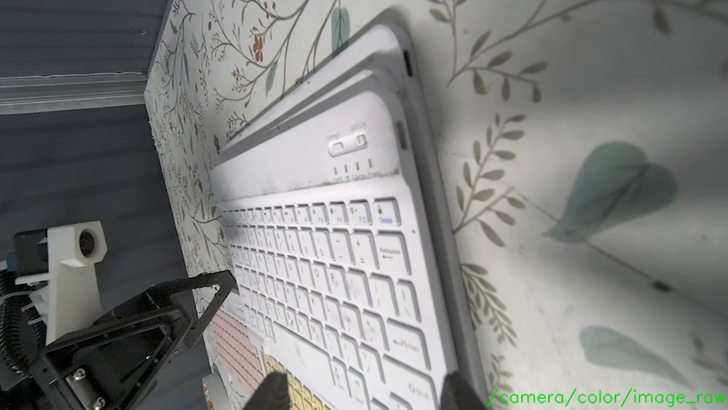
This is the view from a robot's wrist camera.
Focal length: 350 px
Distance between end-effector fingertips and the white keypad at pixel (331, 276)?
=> I'd put it at 8.3 cm.
